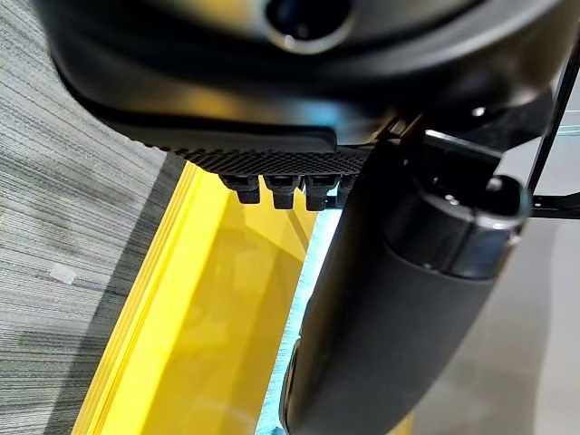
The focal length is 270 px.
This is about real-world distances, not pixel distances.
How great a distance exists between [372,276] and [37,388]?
2.353 ft

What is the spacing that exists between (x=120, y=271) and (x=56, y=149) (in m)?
0.264

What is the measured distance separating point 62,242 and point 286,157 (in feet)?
1.998

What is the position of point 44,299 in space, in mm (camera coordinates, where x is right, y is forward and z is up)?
(-475, 499, -133)

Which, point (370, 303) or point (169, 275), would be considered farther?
point (169, 275)

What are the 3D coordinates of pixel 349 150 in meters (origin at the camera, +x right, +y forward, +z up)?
(0.015, 0.092, 0.025)

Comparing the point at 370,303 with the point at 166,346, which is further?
the point at 166,346

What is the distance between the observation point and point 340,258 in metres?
0.093

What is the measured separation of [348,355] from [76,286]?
643 millimetres

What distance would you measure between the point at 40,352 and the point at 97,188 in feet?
1.065

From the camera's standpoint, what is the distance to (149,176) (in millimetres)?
640

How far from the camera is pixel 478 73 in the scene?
0.185 ft

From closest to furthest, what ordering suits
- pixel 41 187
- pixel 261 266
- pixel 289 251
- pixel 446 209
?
pixel 446 209
pixel 41 187
pixel 261 266
pixel 289 251

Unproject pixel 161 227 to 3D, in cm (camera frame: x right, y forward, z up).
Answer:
(-30.8, 59.7, 0.0)

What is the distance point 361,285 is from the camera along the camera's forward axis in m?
0.086

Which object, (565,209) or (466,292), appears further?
(565,209)

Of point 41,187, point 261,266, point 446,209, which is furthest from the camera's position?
point 261,266

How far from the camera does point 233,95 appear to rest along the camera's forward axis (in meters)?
0.063

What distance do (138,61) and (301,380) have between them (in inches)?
4.95

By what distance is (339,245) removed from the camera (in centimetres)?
9.5

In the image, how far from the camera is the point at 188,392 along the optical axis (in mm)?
587

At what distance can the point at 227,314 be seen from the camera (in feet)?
2.171

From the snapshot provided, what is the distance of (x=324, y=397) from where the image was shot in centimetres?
11.3
